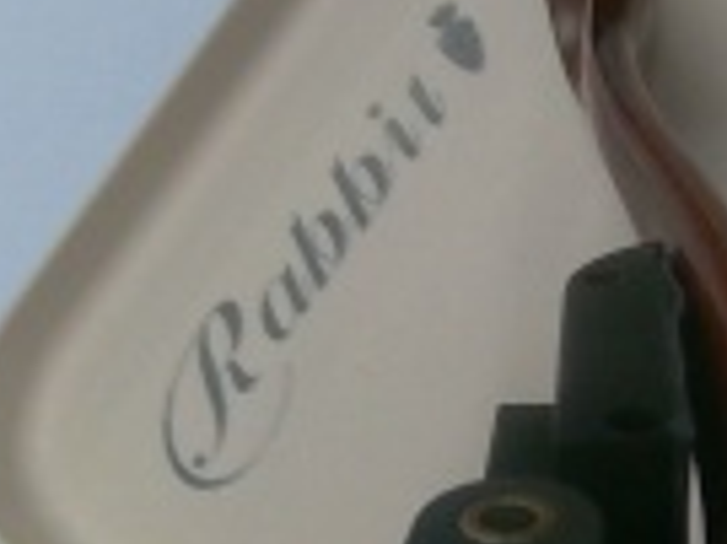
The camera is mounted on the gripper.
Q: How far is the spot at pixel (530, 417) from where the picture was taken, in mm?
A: 95 millimetres, roughly.
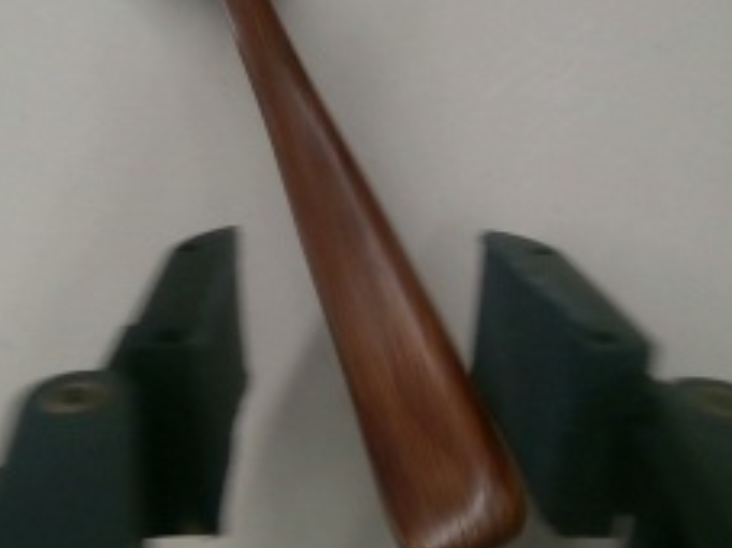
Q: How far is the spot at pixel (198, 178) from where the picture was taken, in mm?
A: 138 millimetres, roughly.
